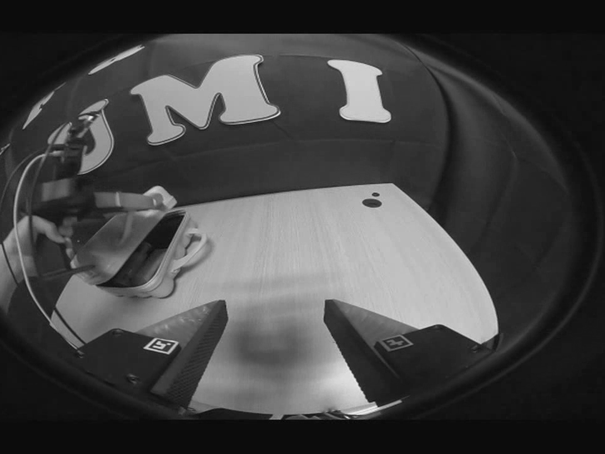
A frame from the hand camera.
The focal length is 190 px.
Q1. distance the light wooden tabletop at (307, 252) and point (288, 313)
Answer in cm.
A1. approx. 14.9 cm

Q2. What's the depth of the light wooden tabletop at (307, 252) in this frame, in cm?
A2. approx. 38.3 cm

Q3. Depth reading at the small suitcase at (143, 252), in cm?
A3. approx. 36.9 cm

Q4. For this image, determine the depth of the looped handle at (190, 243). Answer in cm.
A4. approx. 43.1 cm

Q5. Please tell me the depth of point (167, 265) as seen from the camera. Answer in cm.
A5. approx. 29.8 cm

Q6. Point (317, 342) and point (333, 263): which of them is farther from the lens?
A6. point (333, 263)

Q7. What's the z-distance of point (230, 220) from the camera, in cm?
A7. approx. 50.0 cm

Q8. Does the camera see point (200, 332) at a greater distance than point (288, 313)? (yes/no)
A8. no

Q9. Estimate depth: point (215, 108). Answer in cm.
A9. approx. 34.3 cm

